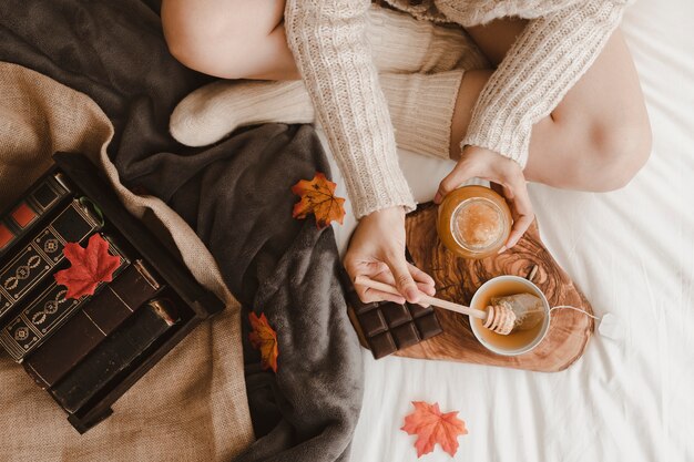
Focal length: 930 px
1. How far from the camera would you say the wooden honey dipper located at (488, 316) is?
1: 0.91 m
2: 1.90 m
1
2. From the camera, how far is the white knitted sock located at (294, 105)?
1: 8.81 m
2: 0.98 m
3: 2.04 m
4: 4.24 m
2
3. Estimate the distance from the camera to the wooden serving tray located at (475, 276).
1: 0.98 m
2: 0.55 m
1
